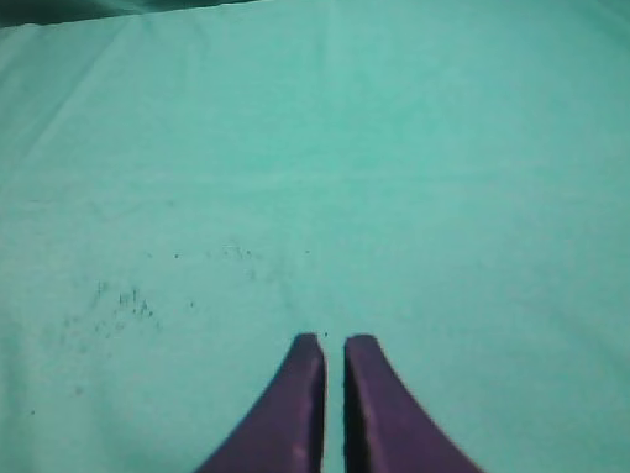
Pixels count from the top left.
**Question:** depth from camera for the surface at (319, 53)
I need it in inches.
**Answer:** Estimated at 21.5 in.

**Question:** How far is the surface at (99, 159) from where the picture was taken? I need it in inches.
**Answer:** I'd say 18.4 in.

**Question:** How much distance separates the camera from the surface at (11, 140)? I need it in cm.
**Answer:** Approximately 51.6 cm.

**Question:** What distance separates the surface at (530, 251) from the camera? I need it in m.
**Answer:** 0.324 m.

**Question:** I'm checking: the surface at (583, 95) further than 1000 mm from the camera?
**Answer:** no

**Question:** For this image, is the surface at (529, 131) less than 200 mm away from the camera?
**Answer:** no

